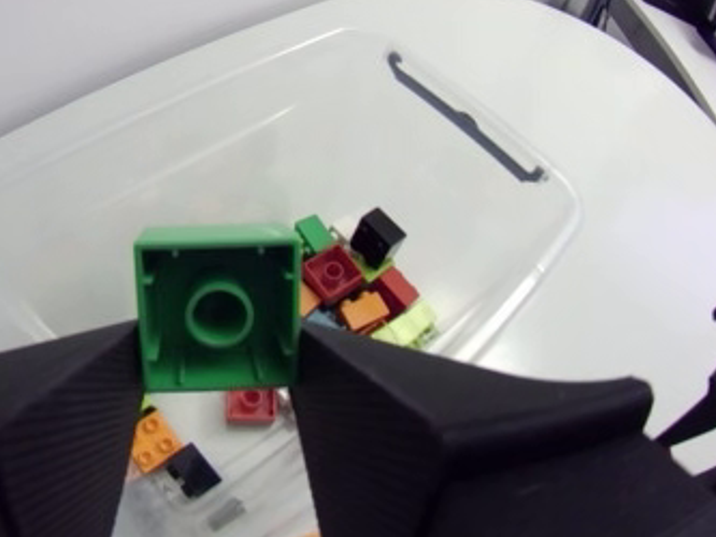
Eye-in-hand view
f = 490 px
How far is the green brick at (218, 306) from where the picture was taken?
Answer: Roughly 4.0 inches.
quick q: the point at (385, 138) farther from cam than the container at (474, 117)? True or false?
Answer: True
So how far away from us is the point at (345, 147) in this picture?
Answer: Roughly 13.7 inches.
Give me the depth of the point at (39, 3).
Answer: Close to 12.7 inches.
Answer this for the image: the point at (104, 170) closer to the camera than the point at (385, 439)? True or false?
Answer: False
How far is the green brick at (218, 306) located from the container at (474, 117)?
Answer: 8.9 inches or so.
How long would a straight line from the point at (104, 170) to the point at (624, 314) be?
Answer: approx 19.0 inches
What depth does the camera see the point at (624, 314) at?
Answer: 17.8 inches from the camera.
